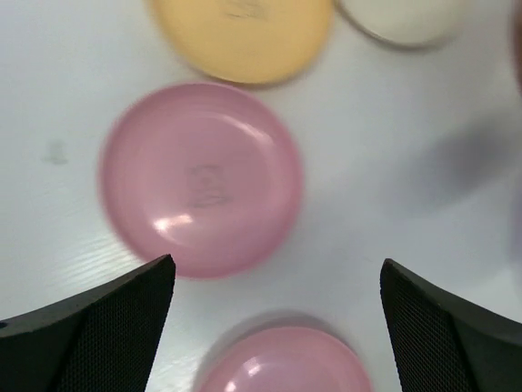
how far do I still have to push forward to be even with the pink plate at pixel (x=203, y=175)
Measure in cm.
19.4 centimetres.
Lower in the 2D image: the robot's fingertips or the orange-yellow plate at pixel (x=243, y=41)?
The robot's fingertips.
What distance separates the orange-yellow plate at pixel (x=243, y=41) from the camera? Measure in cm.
38.8 centimetres.
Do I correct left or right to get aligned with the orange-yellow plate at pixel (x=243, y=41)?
Left.
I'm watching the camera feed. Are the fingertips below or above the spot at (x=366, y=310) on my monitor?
Above.
